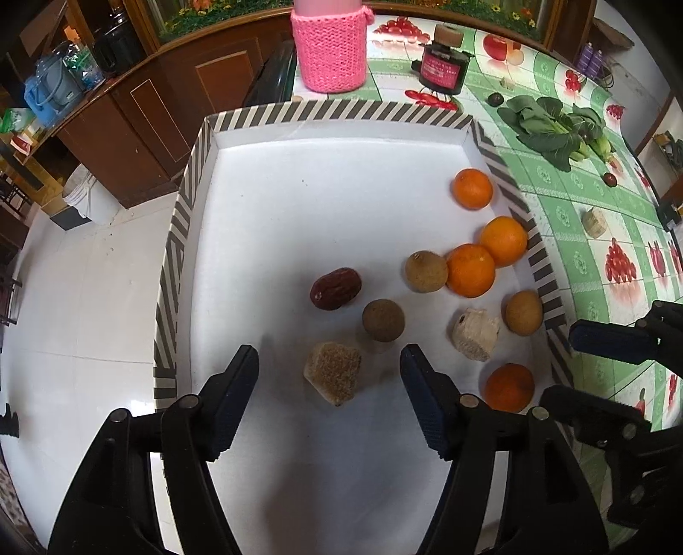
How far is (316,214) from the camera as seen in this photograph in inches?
6.59

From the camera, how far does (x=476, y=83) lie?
25.7 cm

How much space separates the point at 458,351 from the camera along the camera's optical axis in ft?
0.447

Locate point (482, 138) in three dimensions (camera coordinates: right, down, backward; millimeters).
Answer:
(126, -117, -167)

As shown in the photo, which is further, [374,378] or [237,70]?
[237,70]

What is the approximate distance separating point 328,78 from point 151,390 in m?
1.166

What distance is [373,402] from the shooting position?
0.421 feet

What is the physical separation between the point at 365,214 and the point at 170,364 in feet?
0.478

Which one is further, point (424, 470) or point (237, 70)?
point (237, 70)

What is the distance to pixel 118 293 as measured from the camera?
1.000 meters

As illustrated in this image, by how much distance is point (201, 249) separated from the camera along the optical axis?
0.156 metres

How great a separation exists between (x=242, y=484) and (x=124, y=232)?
61.02 inches

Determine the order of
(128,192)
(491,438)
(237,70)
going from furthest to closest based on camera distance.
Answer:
(128,192)
(237,70)
(491,438)

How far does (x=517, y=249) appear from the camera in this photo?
0.134 meters

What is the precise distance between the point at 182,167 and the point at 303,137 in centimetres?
128.5

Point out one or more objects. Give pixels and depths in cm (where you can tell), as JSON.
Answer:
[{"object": "red date", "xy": [335, 288], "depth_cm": 13.5}, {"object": "pale chunk", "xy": [594, 222]}, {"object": "pink knitted sleeve", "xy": [331, 56], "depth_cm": 19.2}, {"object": "rough brown chunk", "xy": [333, 376], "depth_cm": 11.7}, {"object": "dark jar", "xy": [442, 68], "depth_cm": 20.8}, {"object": "dull orange", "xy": [510, 387], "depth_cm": 10.5}]

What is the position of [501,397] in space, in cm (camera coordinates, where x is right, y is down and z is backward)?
(9.1, 6.2, -10.7)

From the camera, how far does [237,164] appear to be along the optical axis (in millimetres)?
183
